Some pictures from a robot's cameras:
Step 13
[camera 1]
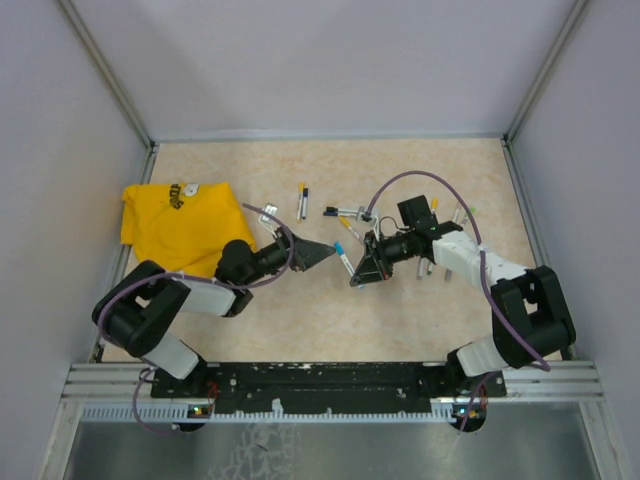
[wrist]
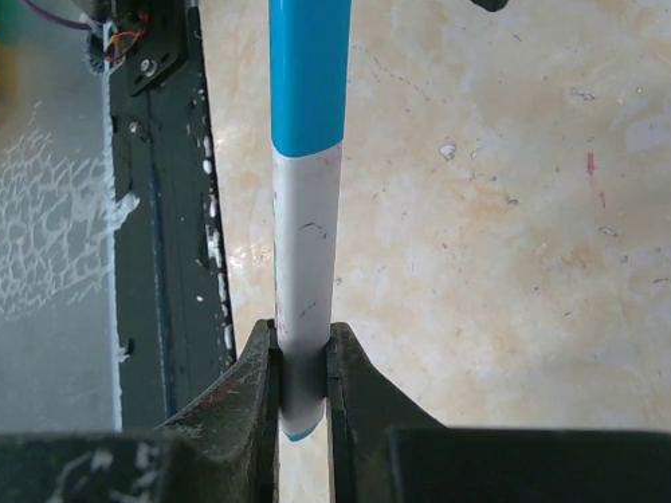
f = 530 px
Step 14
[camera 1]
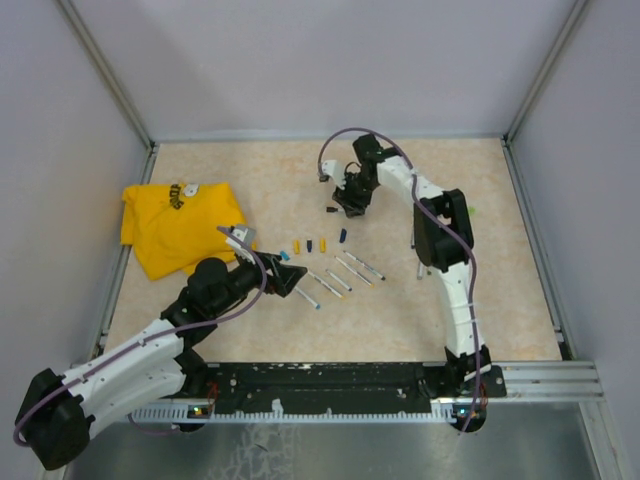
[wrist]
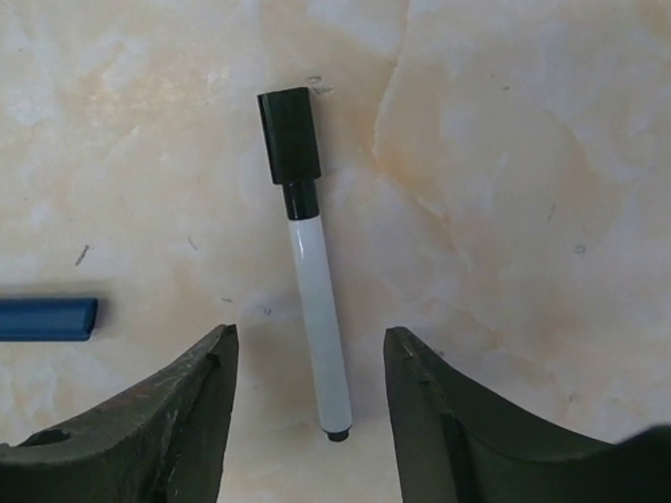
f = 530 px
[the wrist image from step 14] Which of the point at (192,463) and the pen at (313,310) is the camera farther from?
The pen at (313,310).
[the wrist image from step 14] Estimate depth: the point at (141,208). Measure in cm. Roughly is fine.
15 cm.
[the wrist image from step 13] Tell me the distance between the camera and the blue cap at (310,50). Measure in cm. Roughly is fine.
8 cm.
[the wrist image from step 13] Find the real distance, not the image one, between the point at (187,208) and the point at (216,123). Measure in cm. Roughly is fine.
7 cm.
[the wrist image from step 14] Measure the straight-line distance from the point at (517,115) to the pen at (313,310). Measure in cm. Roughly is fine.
8 cm.
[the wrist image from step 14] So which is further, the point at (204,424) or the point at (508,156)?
The point at (508,156).
